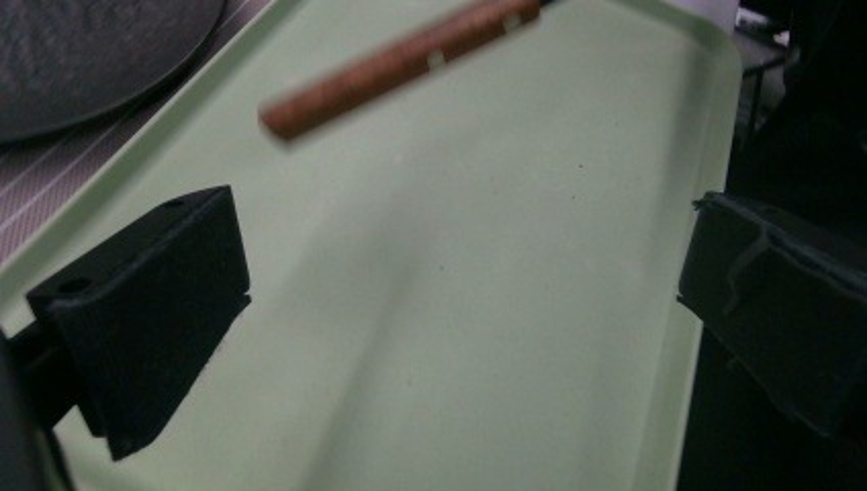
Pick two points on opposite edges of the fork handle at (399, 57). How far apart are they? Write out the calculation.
Physical size ≈ 1.3 cm
Edge pixels: (392, 43), (410, 80)
Size in the image = √((410 − 392)² + (80 − 43)²) = 41 px
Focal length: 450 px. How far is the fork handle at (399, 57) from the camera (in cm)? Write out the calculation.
Distance from the camera = focal length × physical size ÷ size in the image = 450 × 1.3 ÷ 41 = 14.3 cm
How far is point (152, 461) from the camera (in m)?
0.16
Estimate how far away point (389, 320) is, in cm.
19.1
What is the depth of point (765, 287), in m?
0.07
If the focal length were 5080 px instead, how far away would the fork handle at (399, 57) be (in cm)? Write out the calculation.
Distance from the camera = focal length × physical size ÷ size in the image = 5080 × 1.3 ÷ 41 = 161.1 cm
